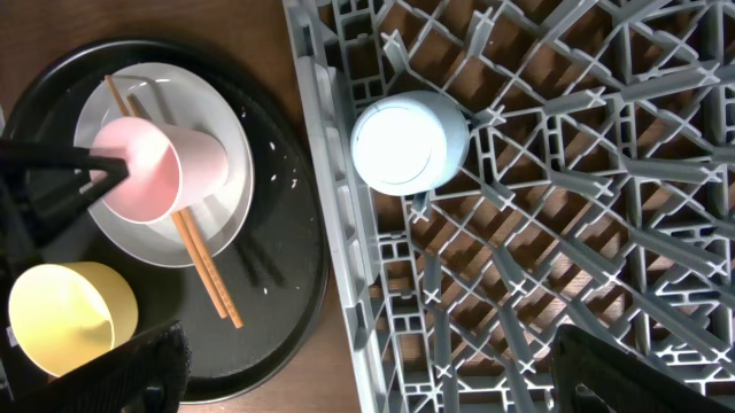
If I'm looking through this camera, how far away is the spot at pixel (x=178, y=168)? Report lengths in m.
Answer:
0.261 m
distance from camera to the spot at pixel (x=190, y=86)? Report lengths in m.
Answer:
0.335 m
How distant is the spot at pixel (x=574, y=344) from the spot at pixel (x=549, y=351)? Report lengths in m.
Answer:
0.261 m
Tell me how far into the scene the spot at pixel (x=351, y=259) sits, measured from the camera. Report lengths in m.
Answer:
0.261 m
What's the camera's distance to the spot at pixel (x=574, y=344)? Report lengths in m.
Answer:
0.084 m
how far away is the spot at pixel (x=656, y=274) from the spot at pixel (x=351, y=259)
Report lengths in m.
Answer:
0.236 m
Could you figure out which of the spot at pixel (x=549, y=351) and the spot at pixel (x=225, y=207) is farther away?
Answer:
the spot at pixel (x=225, y=207)
